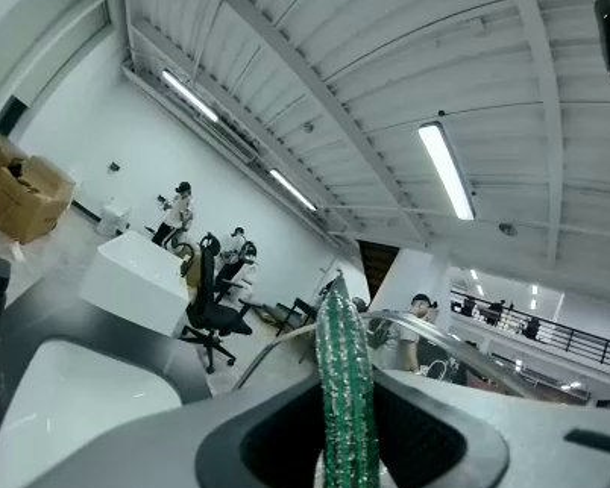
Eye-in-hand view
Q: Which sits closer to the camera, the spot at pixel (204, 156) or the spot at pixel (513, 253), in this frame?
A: the spot at pixel (513, 253)
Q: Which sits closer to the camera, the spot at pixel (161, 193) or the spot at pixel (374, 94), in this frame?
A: the spot at pixel (374, 94)
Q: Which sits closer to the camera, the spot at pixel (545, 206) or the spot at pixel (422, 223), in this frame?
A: the spot at pixel (545, 206)
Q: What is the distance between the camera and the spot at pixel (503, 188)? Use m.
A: 1.82 m
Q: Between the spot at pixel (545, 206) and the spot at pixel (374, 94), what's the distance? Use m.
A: 2.09 m
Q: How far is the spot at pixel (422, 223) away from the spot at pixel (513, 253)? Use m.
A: 1.49 m
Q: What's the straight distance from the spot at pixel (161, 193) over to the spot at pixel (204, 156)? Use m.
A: 1.08 m
